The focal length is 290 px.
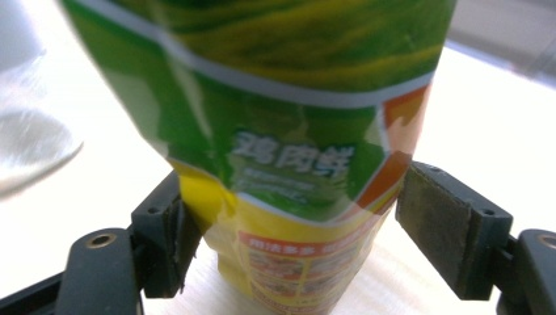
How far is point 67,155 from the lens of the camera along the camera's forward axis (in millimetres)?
189

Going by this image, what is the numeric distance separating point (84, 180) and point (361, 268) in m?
0.178

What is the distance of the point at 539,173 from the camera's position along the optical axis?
0.243 m

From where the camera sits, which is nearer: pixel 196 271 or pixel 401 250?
pixel 196 271

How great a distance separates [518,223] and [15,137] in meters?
0.345

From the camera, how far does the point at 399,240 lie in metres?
0.178

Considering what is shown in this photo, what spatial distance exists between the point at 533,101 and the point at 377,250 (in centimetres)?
31.9

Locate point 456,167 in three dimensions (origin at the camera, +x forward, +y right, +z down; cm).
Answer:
(23.5, 14.9, 0.8)

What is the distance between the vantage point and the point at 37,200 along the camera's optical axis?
0.166m

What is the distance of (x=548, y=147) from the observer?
0.894 ft

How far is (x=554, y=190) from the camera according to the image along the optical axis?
230mm

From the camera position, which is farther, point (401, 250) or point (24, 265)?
point (401, 250)

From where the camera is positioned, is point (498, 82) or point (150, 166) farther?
point (498, 82)

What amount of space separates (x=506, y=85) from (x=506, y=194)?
0.704 ft

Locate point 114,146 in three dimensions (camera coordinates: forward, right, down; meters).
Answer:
(0.203, -0.117, -0.008)

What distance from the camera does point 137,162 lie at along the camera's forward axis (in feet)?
0.641

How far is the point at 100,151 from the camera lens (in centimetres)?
19.8
